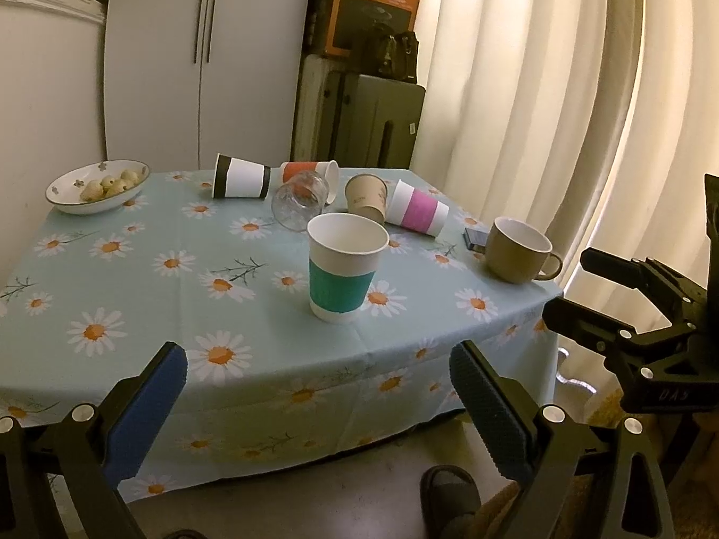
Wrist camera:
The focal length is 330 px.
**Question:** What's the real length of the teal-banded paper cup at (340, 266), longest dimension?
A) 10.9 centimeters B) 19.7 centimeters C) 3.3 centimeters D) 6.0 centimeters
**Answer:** A)

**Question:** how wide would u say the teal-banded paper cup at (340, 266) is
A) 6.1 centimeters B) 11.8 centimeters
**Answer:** A)

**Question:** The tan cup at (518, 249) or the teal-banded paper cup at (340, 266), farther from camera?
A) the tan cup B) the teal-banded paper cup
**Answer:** A)

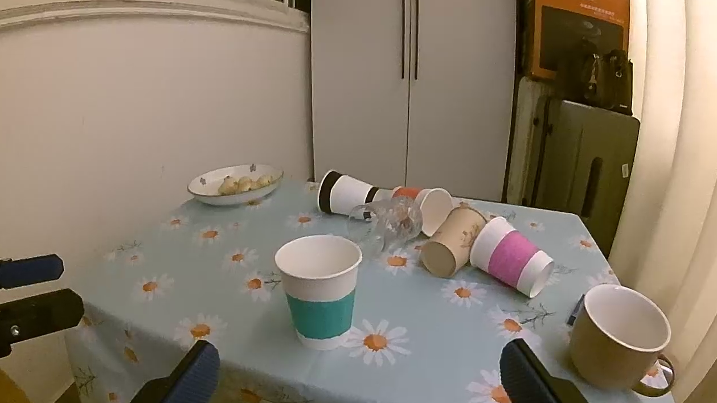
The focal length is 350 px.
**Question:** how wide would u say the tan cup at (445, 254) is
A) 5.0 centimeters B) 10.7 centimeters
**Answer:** A)

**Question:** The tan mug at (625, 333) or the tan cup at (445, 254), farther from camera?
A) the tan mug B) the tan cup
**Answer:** B)

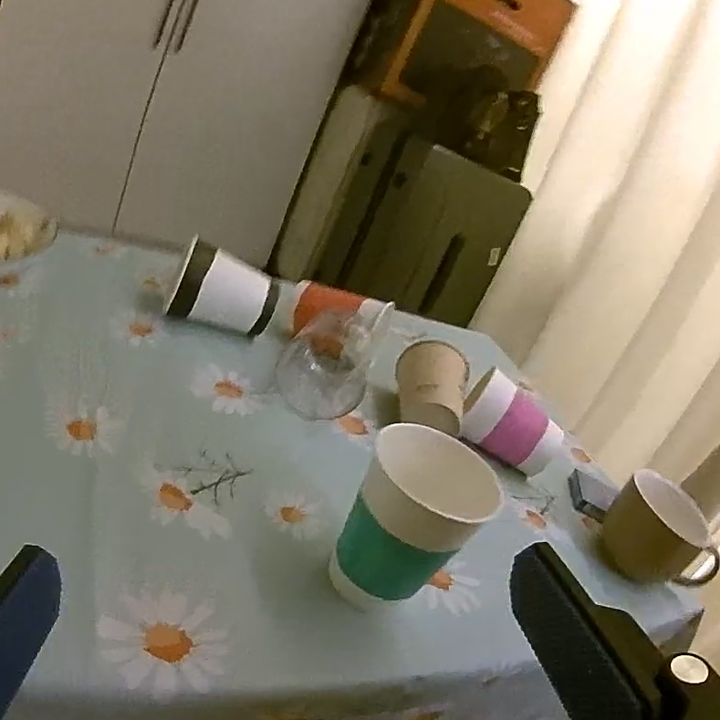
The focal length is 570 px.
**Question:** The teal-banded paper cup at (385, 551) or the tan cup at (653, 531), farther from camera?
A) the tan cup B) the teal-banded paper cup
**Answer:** A)

